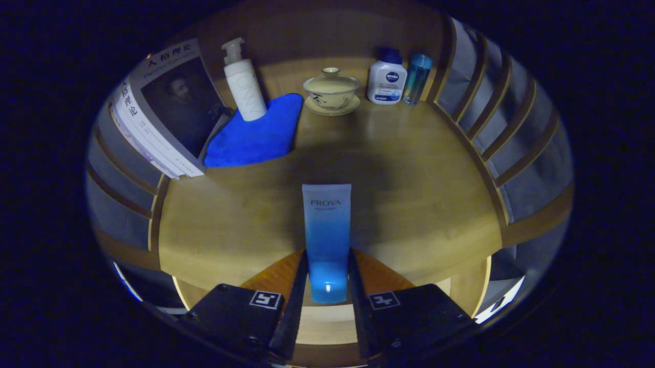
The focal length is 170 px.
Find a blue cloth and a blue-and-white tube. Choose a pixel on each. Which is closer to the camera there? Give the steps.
Blue cloth: pixel (256, 135), depth ≈ 19.6 cm
Blue-and-white tube: pixel (326, 232), depth ≈ 11.4 cm
Depths: 11.4 < 19.6
Closer to the camera: blue-and-white tube
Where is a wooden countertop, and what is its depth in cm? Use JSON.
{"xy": [419, 194], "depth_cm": 16.6}
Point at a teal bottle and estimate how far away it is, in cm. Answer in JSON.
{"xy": [417, 77], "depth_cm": 20.0}
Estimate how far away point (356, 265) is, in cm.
10.7
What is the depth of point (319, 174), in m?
0.183
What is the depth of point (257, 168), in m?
0.189
